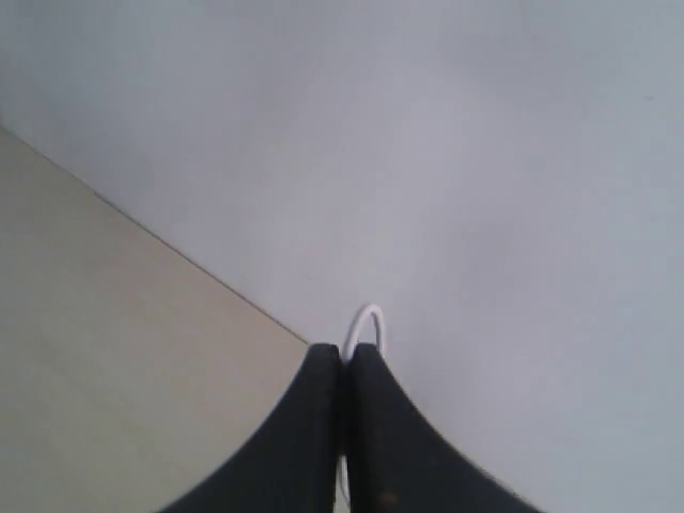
Looking at this photo, what's the depth of the spot at <647, 21> in cm? Number only.
42.3
How far does the spot at <55, 293> lie from the point of view of this shot in cm? Number only.
86.9
How far back from the lens is the spot at <392, 142> in cm? Number only.
61.6
